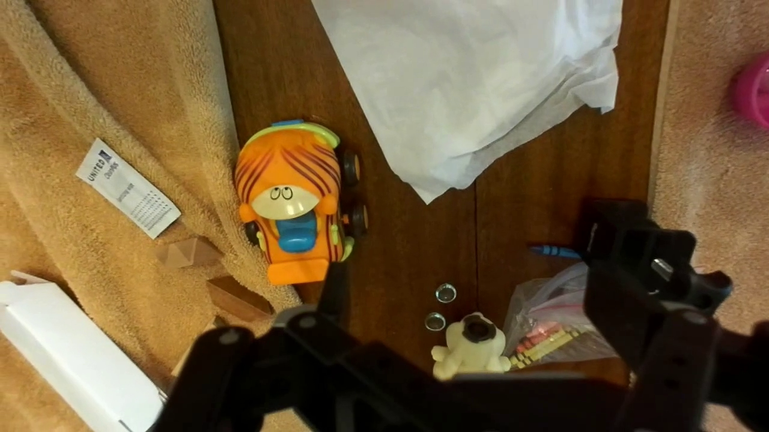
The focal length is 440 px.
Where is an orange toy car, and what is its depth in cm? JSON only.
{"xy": [291, 192], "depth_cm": 30.8}
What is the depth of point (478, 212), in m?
0.375
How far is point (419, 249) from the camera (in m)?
0.389
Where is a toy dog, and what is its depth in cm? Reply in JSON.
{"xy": [471, 351], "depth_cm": 36.7}
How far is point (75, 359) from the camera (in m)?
0.363
